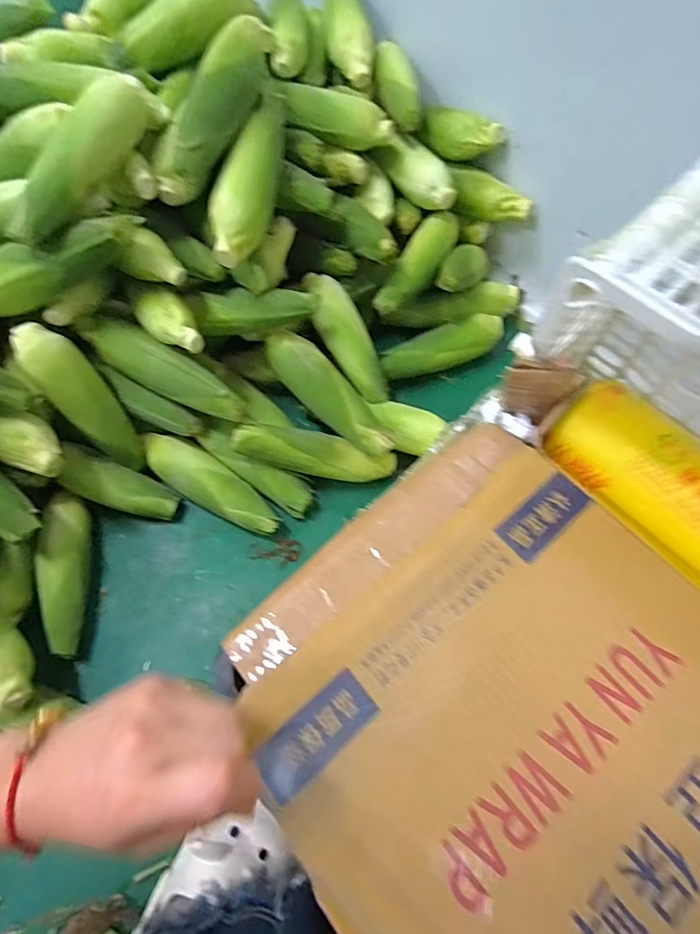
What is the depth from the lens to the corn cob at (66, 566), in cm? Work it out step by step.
Edges: (62, 492), (62, 658)
Physical size across the line of sight ≈ 21.7 cm
Apparent size = 658 - 492 = 166 px
Focal length ≈ 480 px
Depth = focal length * physical size / apparent size = 480 * 21.7 / 166 = 62.7 cm
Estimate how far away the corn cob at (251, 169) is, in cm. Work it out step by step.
Edges: (278, 93), (221, 264)
Physical size across the line of sight ≈ 22.2 cm
Apparent size = sqrt((278 - 221)^2 + (264 - 93)^2) = 180 px
Depth = focal length * physical size / apparent size = 480 * 22.2 / 180 = 59.2 cm
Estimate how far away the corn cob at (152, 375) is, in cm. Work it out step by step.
Edges: (87, 326), (242, 416)
Physical size across the line of sight ≈ 23.2 cm
Apparent size = sqrt((242 - 87)^2 + (416 - 326)^2) = 179 px
Depth = focal length * physical size / apparent size = 480 * 23.2 / 179 = 62.2 cm
